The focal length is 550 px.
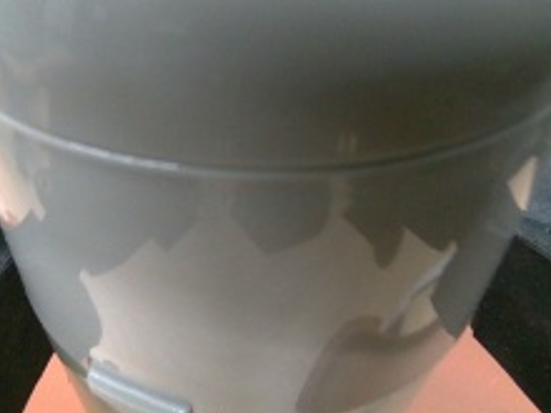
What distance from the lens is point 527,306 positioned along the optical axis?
0.090 m

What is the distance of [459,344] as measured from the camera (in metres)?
0.189

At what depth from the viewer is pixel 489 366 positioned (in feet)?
0.604

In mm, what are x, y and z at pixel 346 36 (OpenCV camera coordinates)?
(5, -12, 40)

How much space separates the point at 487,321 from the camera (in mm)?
101

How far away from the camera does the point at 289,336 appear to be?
60 millimetres

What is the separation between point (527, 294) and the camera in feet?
0.295

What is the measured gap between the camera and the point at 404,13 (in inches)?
1.58

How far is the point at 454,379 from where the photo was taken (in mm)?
180

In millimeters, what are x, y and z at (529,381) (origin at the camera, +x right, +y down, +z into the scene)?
(40, 28, 90)

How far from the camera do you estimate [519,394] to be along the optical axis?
0.178 meters
